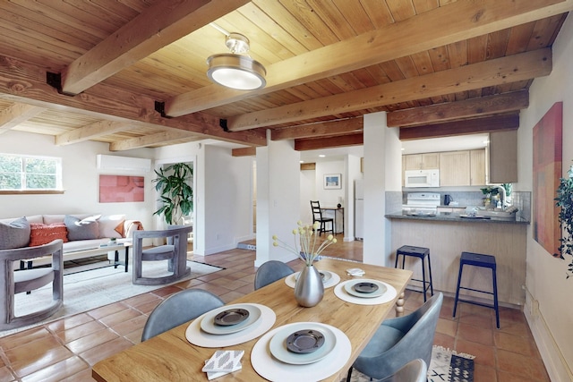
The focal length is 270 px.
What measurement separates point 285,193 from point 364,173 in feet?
6.14

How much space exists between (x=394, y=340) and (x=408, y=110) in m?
2.86

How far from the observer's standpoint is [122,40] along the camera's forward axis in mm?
1693

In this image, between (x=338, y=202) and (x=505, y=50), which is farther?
(x=338, y=202)

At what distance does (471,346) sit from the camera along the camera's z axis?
2.27 m

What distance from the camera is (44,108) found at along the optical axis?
2.69m

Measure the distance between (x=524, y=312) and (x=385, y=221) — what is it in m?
1.66

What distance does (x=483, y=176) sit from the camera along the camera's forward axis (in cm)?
584

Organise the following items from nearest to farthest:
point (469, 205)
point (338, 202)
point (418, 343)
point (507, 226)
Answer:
point (418, 343)
point (507, 226)
point (469, 205)
point (338, 202)

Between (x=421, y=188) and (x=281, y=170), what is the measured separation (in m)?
3.95

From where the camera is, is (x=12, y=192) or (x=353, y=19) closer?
(x=353, y=19)

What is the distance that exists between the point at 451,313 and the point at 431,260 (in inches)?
28.5

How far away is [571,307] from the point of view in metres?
1.55

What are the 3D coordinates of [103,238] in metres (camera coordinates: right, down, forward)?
(-3.42, 0.89, 5.01)

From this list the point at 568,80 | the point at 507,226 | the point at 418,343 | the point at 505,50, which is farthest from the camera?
the point at 507,226

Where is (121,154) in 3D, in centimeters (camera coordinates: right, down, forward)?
(-375, -83, 609)

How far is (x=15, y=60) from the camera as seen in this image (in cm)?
214

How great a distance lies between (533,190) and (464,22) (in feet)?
6.18

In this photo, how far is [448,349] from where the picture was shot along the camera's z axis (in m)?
2.23

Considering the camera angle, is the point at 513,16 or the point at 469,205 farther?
the point at 469,205

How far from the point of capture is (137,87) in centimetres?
277

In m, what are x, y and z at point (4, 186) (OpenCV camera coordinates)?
(-4.78, -0.08, 4.56)

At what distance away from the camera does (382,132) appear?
3553mm
